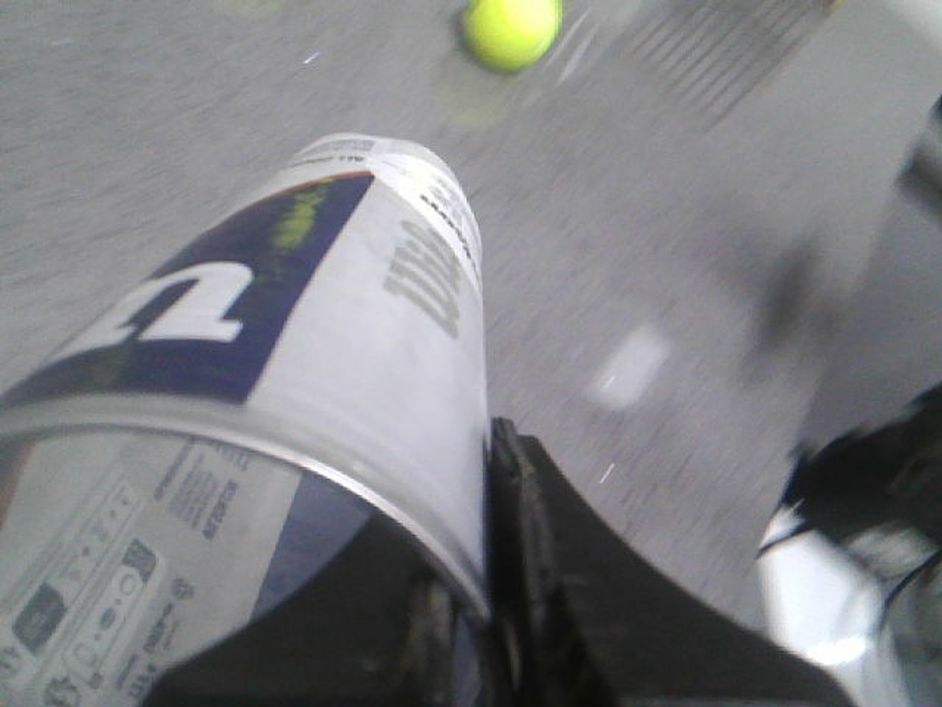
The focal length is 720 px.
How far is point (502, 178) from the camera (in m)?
0.461
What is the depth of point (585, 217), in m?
0.480
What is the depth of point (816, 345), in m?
0.526
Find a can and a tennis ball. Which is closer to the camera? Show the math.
Can: pixel (283, 391), depth ≈ 8.5 cm
Tennis ball: pixel (508, 33), depth ≈ 49.8 cm
Comparison: 8.5 < 49.8
Closer to the camera: can
